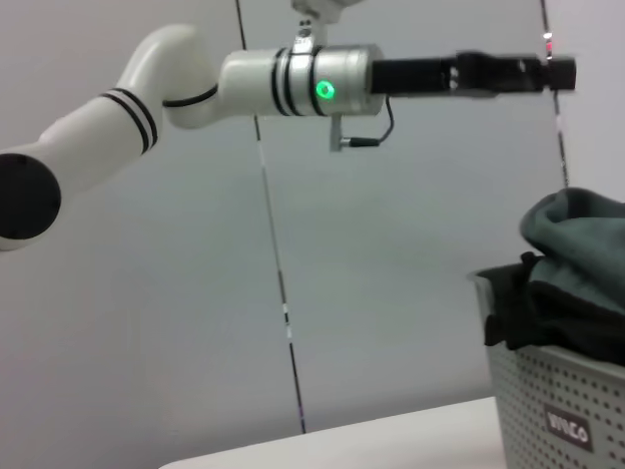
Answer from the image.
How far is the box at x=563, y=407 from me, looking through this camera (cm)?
41.2 cm
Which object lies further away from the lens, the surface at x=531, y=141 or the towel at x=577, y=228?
The surface at x=531, y=141
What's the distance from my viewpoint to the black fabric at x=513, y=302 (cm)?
45.1 cm
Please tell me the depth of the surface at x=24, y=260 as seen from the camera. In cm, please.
75.7 cm
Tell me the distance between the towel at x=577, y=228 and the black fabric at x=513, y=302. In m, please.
0.075 m
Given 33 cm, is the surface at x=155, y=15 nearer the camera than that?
No
